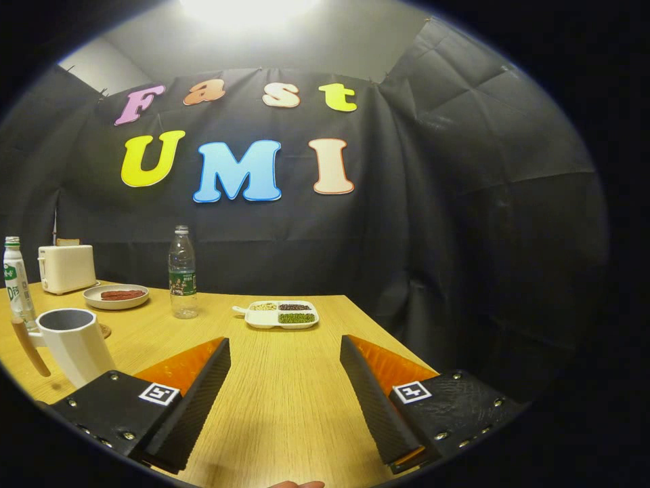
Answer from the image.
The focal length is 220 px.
Question: What distance separates pixel (122,152) from the camera? Tell me briefly.
Answer: In camera coordinates, pixel (122,152) has a depth of 62.5 cm.

Question: I'd like the distance from the camera to pixel (124,146). Tell me briefly.
Answer: In camera coordinates, pixel (124,146) has a depth of 62.7 cm.

Question: Compute the norm of the vector from pixel (122,152) to pixel (285,247). Tell me briefly.
Answer: As the crow flies, pixel (122,152) to pixel (285,247) is 95.8 cm.

Question: Please determine how far apart pixel (151,259) and pixel (325,303) are. Tell me briefly.
Answer: Measured point to point, pixel (151,259) and pixel (325,303) are 69.3 cm apart.

Question: What is the direct line distance between pixel (188,357) and pixel (154,107)? Tell me briefly.
Answer: The estimated distance from pixel (154,107) to pixel (188,357) is 132.9 cm.

